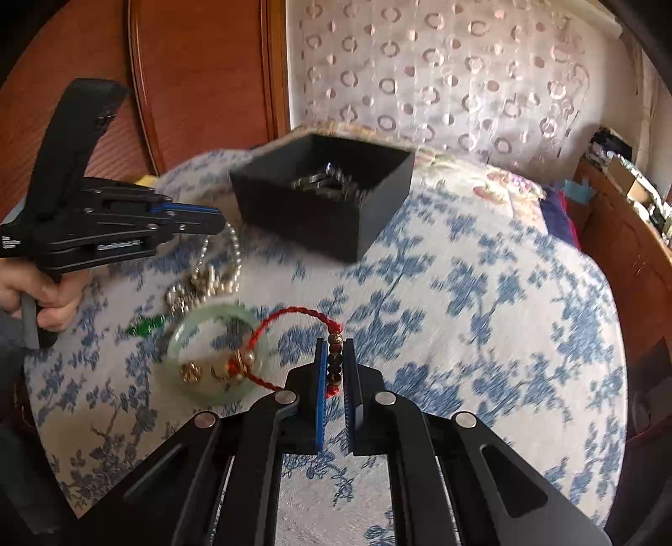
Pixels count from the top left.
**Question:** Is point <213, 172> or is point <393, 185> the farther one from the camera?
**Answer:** point <213, 172>

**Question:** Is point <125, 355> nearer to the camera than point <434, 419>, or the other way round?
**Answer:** point <434, 419>

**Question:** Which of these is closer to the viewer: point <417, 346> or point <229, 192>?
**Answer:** point <417, 346>

